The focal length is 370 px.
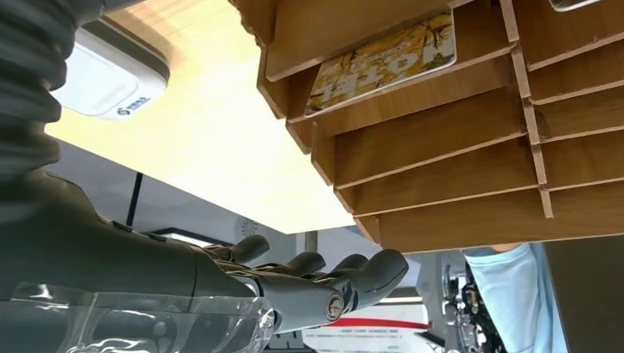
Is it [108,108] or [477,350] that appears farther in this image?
[477,350]

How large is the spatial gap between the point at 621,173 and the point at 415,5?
0.12 metres

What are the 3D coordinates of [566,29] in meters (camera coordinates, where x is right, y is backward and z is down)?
(0.097, -0.140, -0.056)

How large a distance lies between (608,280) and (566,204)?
0.08 meters

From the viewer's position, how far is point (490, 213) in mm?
208

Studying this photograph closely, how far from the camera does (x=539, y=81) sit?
15.3 centimetres

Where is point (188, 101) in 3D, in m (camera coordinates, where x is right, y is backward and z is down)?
(-0.110, -0.328, -0.067)

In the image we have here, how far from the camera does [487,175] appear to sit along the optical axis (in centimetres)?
19.3

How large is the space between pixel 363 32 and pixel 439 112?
0.07 metres

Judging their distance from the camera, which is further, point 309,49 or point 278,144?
point 278,144

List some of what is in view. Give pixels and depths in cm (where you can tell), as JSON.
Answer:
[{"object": "rack", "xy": [462, 136], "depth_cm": 18.0}, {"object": "room key", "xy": [384, 63]}]

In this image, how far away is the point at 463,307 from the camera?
6.624 ft

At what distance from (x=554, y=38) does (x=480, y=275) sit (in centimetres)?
72.1

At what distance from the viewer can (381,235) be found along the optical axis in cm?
24.1

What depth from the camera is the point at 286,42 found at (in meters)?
0.18

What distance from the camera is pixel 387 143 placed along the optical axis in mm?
205

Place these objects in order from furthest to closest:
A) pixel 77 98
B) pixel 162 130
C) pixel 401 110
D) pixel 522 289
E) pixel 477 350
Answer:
pixel 477 350, pixel 522 289, pixel 162 130, pixel 77 98, pixel 401 110

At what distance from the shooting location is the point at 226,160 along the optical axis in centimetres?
43.6
